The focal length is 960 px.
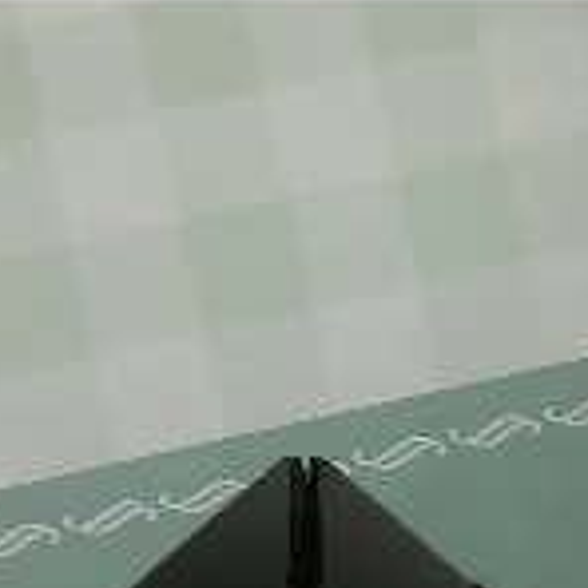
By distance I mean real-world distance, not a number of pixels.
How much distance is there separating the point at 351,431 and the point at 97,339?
0.313 ft

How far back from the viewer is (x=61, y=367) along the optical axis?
338mm

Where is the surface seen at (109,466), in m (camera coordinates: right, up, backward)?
(-0.065, -0.061, -0.336)

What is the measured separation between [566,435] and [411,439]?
55 millimetres

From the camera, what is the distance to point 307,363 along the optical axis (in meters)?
0.338

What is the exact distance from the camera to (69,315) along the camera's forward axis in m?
0.338

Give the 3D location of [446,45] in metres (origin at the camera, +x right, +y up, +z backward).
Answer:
(0.054, 0.088, -0.343)

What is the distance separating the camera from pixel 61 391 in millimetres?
337

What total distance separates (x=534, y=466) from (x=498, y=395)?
0.029 metres

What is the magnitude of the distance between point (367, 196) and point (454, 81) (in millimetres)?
52

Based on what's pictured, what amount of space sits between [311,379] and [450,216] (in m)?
0.076

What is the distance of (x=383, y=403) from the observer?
33.7cm

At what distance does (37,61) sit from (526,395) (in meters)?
0.209

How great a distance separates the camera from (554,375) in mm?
337

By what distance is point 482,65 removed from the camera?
343 mm

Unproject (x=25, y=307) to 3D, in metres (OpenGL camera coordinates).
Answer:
(-0.094, -0.005, -0.339)

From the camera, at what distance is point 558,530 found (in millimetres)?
334

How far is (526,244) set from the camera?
340 mm
